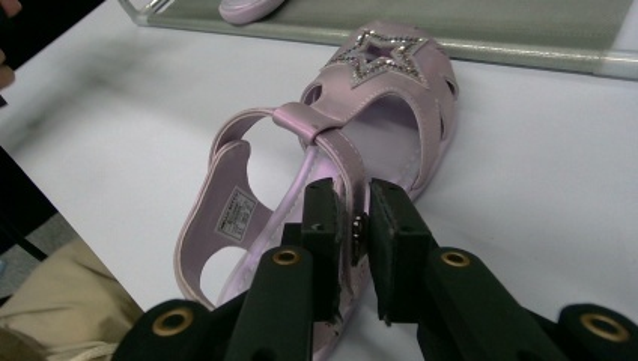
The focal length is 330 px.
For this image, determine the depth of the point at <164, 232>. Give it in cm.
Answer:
Approximately 19.4 cm.
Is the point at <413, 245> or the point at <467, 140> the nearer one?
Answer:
The point at <413, 245>.
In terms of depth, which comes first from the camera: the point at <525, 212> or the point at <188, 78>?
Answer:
The point at <525, 212>.
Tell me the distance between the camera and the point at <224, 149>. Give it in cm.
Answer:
Approximately 10.8 cm.
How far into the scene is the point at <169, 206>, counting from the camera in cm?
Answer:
Approximately 20.5 cm.
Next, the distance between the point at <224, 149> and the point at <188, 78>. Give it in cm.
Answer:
Approximately 20.9 cm.
